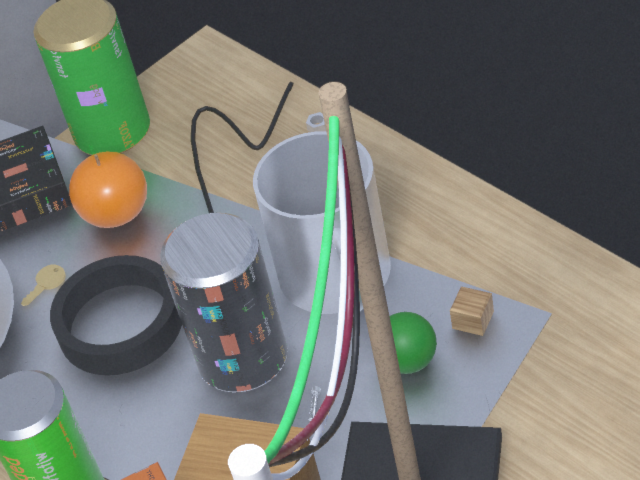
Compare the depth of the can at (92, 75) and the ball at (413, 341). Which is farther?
the can
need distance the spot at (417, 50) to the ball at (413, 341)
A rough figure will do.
1690 millimetres
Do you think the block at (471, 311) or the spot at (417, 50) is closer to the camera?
the block at (471, 311)
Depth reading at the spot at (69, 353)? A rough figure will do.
1113 millimetres
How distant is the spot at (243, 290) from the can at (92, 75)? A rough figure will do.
281 millimetres
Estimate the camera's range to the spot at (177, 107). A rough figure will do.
1301 millimetres
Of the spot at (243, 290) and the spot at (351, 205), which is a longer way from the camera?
the spot at (243, 290)
